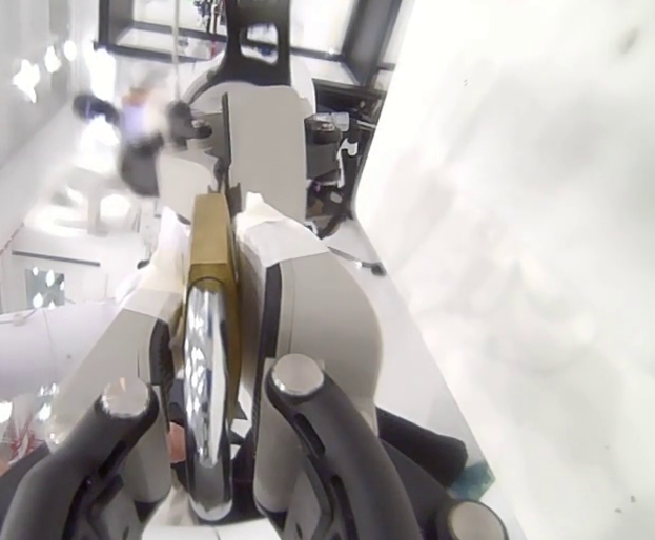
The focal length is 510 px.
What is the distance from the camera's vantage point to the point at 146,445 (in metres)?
0.078

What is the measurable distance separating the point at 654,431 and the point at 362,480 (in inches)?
7.79

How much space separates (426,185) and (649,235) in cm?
23.2

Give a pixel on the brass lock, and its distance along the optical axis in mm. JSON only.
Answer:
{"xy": [209, 241], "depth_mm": 108}

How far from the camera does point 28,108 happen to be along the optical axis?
5216 millimetres

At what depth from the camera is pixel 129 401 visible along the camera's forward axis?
79mm

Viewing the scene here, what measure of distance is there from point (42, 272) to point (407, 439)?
520.1cm

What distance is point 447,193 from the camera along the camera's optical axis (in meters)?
0.419

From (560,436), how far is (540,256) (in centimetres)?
9.6

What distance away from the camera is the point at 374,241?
558mm

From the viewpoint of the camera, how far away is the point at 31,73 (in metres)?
5.086

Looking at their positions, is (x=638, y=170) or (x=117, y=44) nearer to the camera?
(x=638, y=170)

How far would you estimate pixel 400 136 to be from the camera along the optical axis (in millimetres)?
534

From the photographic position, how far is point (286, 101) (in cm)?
17.4

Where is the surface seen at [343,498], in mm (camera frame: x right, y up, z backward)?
(2, -33, -75)

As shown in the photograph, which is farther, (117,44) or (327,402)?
(117,44)

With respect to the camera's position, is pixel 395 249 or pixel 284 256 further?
pixel 395 249

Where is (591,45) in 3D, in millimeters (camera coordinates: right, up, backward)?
(136, 116, -286)
